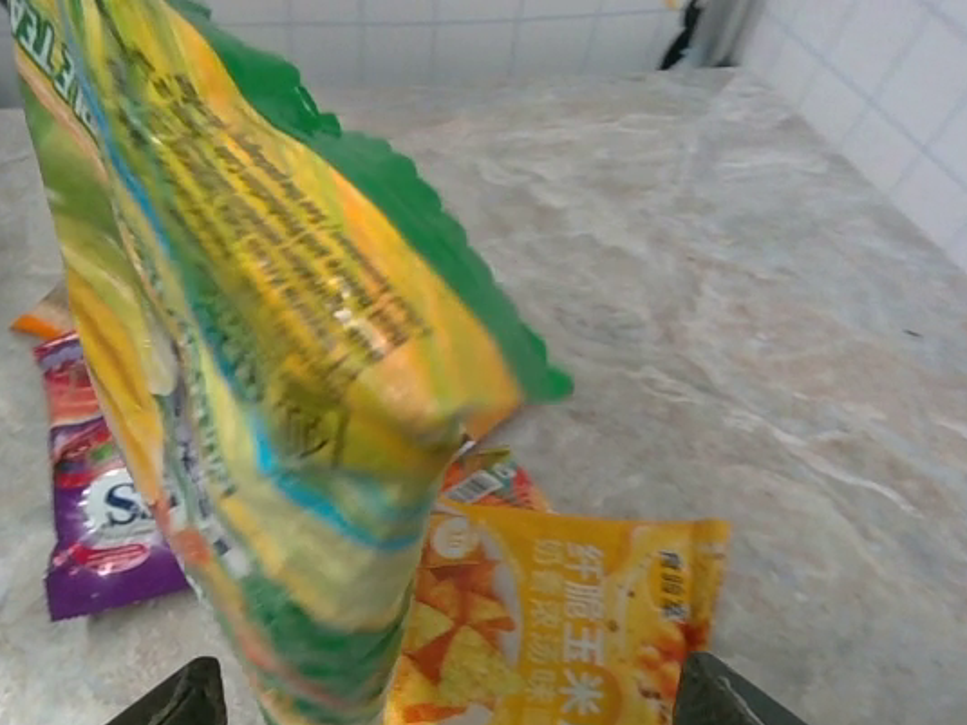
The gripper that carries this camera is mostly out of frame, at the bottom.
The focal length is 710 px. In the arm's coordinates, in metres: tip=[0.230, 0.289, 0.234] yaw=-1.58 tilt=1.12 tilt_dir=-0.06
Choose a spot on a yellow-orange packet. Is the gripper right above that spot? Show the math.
Yellow-orange packet: pixel (575, 671)
Where the gripper would land: below the image
Error right in the image ≈ 0.068 m
Error up in the image ≈ 0.067 m
Image right, in the arm's axes = (cos(yaw), sin(yaw)) = (cos(-1.58), sin(-1.58)) = (-0.009, -1.000)
Image up, in the arm's axes = (-sin(yaw), cos(yaw)) = (1.000, -0.009)
Move = error right × image right + error up × image up = 0.068 × (-0.009, -1.000) + 0.067 × (1.000, -0.009) = (0.066, -0.069) m
Goal = tip + move = (0.230, 0.289) + (0.066, -0.069) = (0.296, 0.220) m
Distance to move = √(0.066² + (-0.069)²) = 0.095 m
Lined up (within 0.02 m)? 0.095 ≥ 0.02, so no
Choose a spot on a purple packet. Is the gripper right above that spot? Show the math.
Purple packet: pixel (107, 525)
Where the gripper would land: below the image
Error right in the image ≈ -0.133 m
Error up in the image ≈ 0.130 m
Image right, in the arm's axes = (cos(yaw), sin(yaw)) = (cos(-1.58), sin(-1.58)) = (-0.009, -1.000)
Image up, in the arm's axes = (-sin(yaw), cos(yaw)) = (1.000, -0.009)
Move = error right × image right + error up × image up = -0.133 × (-0.009, -1.000) + 0.130 × (1.000, -0.009) = (0.131, 0.132) m
Goal = tip + move = (0.230, 0.289) + (0.131, 0.132) = (0.361, 0.421) m
Distance to move = √(0.131² + 0.132²) = 0.186 m
Lined up (within 0.02 m)? 0.186 ≥ 0.02, so no
